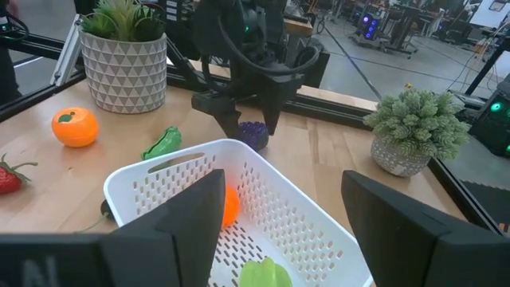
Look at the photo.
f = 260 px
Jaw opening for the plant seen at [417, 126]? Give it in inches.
4.1 in
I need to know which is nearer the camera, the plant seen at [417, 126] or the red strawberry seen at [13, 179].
the red strawberry
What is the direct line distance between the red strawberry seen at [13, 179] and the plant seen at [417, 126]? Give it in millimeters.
530 mm
